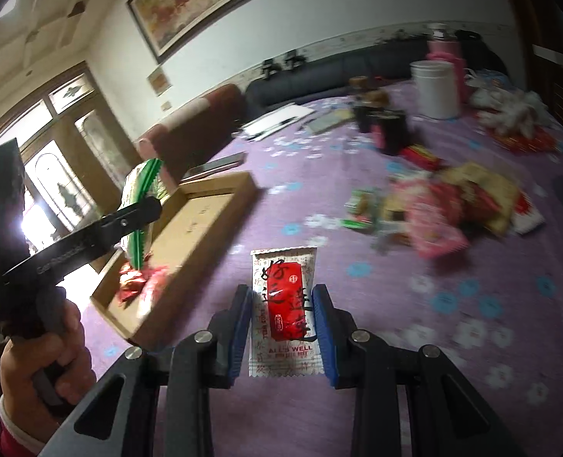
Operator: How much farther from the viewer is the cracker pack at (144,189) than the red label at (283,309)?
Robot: approximately 1.8 in
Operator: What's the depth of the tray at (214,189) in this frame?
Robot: approximately 17.1 in
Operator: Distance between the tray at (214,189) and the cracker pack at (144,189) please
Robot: approximately 11.1 in
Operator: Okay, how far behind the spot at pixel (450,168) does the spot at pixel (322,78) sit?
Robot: approximately 40.2 in
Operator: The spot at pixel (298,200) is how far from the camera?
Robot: approximately 12.7 in
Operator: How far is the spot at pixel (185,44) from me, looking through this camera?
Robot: approximately 61.7 in
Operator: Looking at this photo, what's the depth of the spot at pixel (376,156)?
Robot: approximately 12.5 in
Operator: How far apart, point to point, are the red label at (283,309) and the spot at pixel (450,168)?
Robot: approximately 11.0 in
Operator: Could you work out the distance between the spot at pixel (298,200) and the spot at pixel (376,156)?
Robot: approximately 5.3 in
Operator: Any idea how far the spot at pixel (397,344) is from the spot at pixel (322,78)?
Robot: approximately 60.3 in
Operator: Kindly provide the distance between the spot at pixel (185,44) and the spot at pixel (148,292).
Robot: approximately 91.5 in
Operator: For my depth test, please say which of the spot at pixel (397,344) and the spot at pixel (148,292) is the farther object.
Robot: the spot at pixel (148,292)
